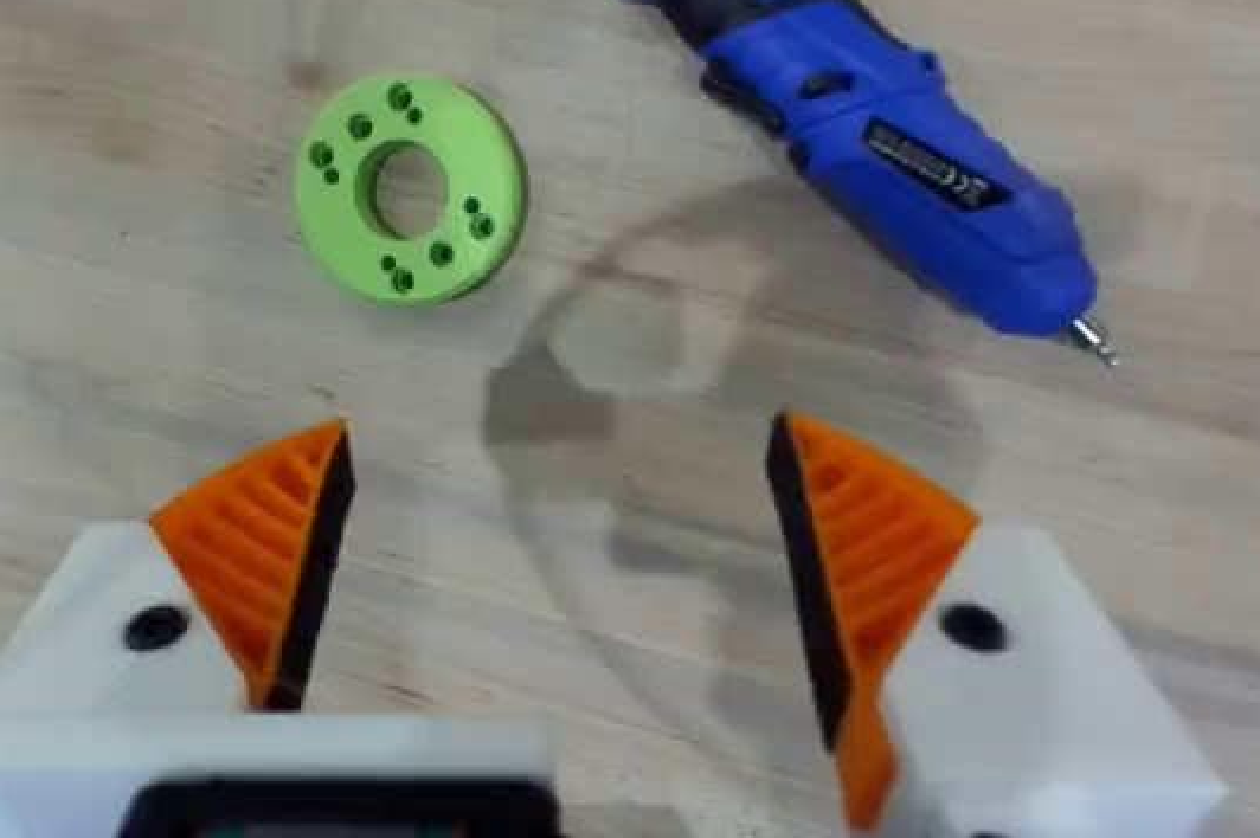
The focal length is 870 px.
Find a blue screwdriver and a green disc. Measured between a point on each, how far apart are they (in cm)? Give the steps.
Blue screwdriver: at (841, 91), depth ≈ 28.6 cm
Green disc: at (399, 112), depth ≈ 32.9 cm
Difference across the image ≈ 15.3 cm
Depth difference = 32.9 - 28.6 = 4.3 cm
Total distance = sqrt(difference across the image^2 + depth difference^2) = sqrt(15.3^2 + 4.3^2) = 15.9 cm
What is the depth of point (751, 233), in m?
0.335
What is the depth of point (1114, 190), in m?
0.313
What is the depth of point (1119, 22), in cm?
30.4
